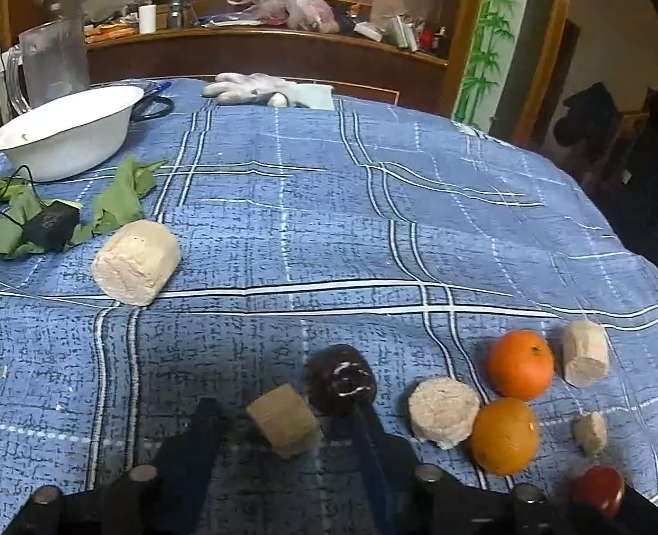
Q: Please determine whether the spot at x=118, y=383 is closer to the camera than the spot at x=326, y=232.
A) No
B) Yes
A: B) Yes
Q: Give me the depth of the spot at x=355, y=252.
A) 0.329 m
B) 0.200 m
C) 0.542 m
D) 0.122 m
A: B) 0.200 m
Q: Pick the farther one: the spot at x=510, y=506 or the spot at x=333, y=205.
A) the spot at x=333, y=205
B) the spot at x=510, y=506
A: A) the spot at x=333, y=205
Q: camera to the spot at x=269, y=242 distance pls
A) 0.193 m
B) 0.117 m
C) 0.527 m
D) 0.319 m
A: A) 0.193 m
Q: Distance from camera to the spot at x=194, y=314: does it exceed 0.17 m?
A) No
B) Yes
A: A) No
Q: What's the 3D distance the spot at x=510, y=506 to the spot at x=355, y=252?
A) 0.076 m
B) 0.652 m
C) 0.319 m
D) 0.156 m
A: D) 0.156 m
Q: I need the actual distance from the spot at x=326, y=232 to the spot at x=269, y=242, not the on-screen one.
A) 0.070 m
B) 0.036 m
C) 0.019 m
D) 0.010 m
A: B) 0.036 m
